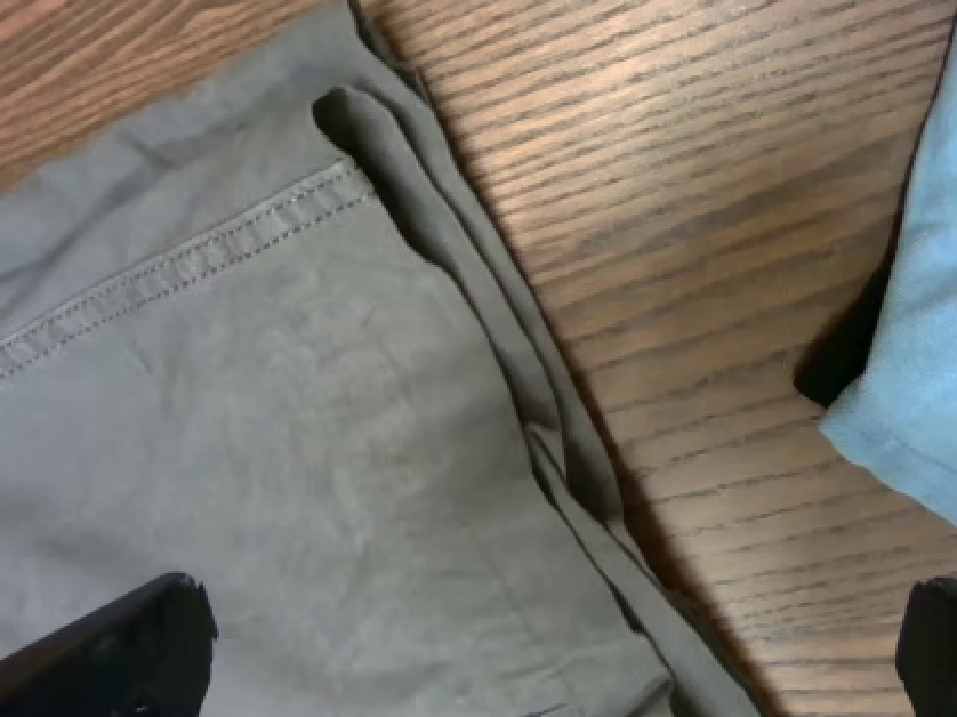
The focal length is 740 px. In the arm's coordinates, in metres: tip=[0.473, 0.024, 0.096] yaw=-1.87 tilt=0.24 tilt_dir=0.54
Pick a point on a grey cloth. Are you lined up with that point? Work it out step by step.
Grey cloth: at (199, 368)
Going straight down, the gripper lands at: (629, 379)
Error right in the picture ≈ -0.126 m
Error up in the picture ≈ -0.005 m
Picture right, in the arm's axes = (cos(yaw), sin(yaw)) = (cos(-1.87), sin(-1.87)) = (-0.295, -0.956)
Picture up, in the arm's axes = (-sin(yaw), cos(yaw)) = (0.956, -0.295)
Move = error right · picture right + error up · picture up = -0.126 · (-0.295, -0.956) + (-0.005) · (0.956, -0.295) = (0.032, 0.122) m
Target = tip + move = (0.473, 0.024) + (0.032, 0.122) = (0.505, 0.146) m
Distance to move = √(0.032² + 0.122²) = 0.126 m
Lined up (within 0.02 m)? 0.126 ≥ 0.02, so no
